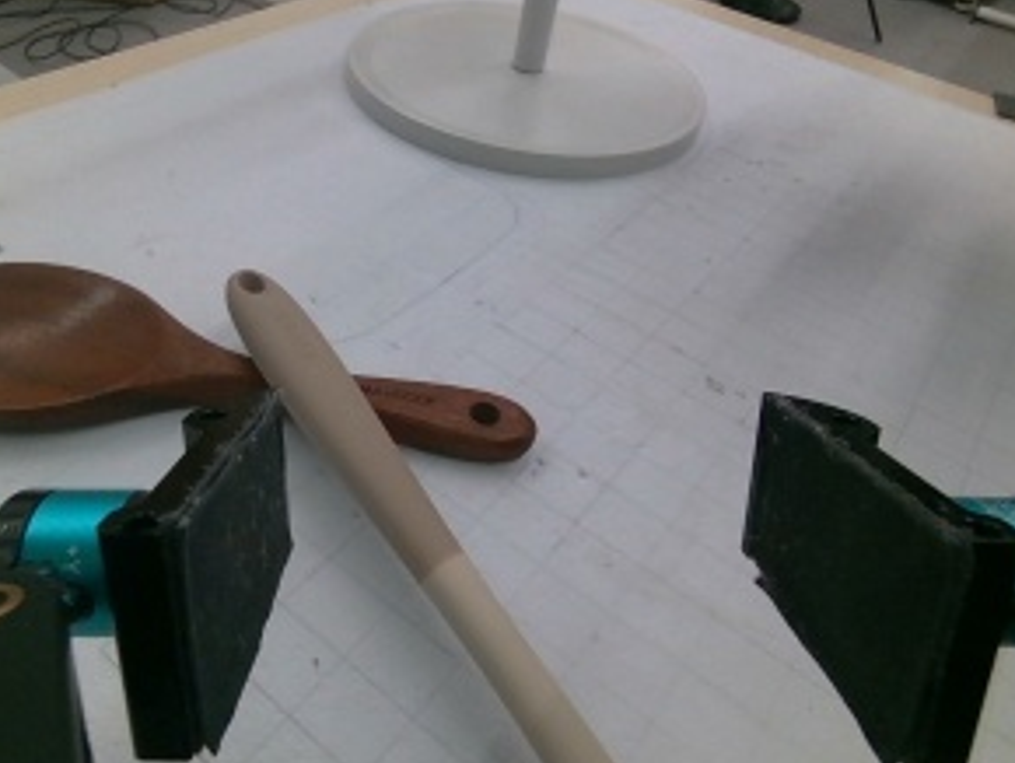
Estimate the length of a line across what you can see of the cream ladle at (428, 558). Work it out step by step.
Real size ≈ 1.4 cm
Edges: (411, 570), (458, 539)
Apparent size = sqrt((458 - 411)^2 + (570 - 539)^2) = 56 px
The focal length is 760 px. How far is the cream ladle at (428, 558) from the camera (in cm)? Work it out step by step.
Distance from the camera = focal length * real size / apparent size = 760 * 1.4 / 56 = 19.0 cm
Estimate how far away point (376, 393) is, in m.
0.247
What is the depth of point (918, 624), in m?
0.069
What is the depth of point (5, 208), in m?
0.316
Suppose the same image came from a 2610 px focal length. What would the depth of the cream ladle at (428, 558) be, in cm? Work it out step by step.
Distance from the camera = focal length * real size / apparent size = 2610 * 1.4 / 56 = 65.2 cm
